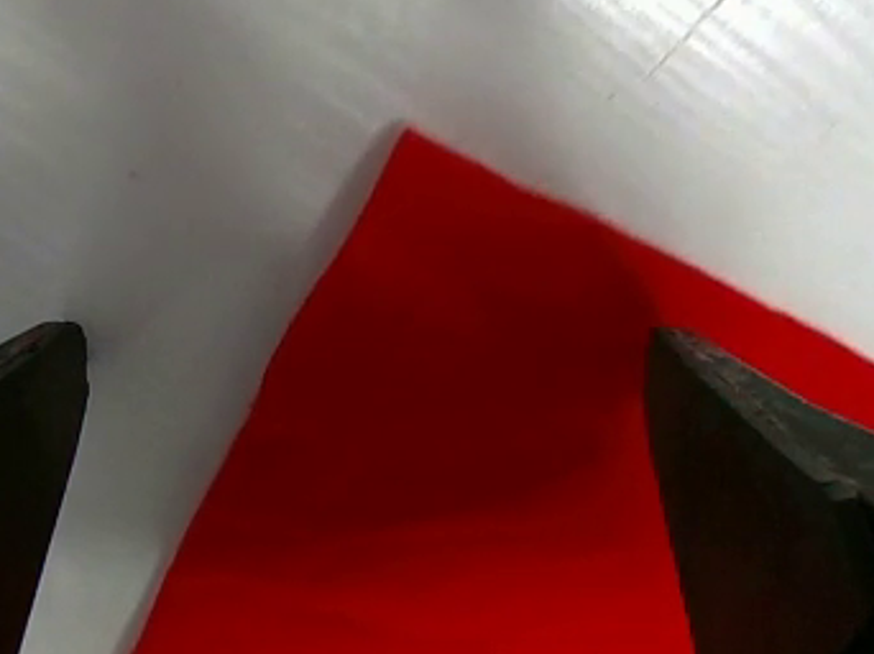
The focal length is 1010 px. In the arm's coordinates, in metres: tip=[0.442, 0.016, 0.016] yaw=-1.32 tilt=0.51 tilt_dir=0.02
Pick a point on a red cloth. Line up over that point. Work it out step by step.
Red cloth: at (417, 632)
Where the gripper would land: (356, 333)
Error right in the picture ≈ 0.010 m
Error up in the picture ≈ -0.062 m
Picture right, in the arm's axes = (cos(yaw), sin(yaw)) = (cos(-1.32), sin(-1.32)) = (0.248, -0.969)
Picture up, in the arm's axes = (-sin(yaw), cos(yaw)) = (0.969, 0.248)
Move = error right × picture right + error up × picture up = 0.010 × (0.248, -0.969) + (-0.062) × (0.969, 0.248) = (-0.058, -0.025) m
Goal = tip + move = (0.442, 0.016) + (-0.058, -0.025) = (0.384, -0.009) m
Length of the move = √((-0.058)² + (-0.025)²) = 0.063 m
Already lined up (within 0.02 m)? 0.063 ≥ 0.02, so no
